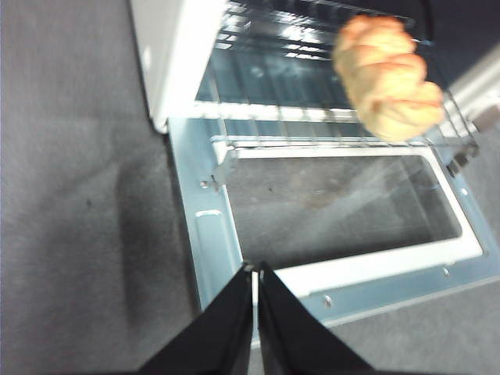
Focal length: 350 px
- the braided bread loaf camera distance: 258 mm.
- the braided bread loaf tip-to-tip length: 107 mm.
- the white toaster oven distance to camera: 332 mm.
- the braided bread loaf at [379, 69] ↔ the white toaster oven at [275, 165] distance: 121 mm.
